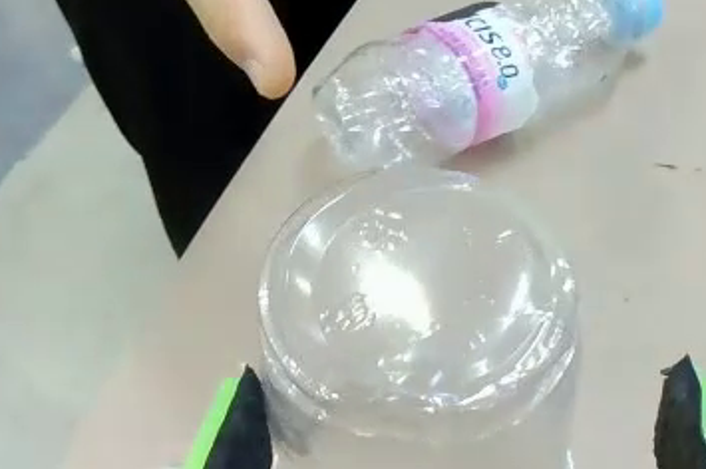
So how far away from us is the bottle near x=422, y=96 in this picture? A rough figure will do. 0.26 m
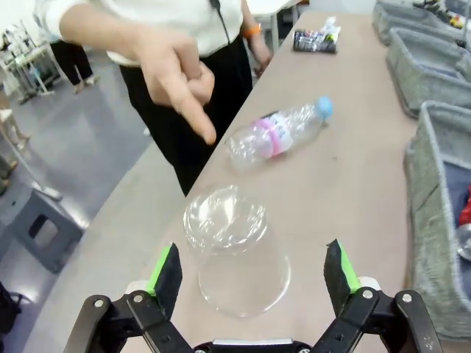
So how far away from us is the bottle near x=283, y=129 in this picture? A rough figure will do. 0.33 m
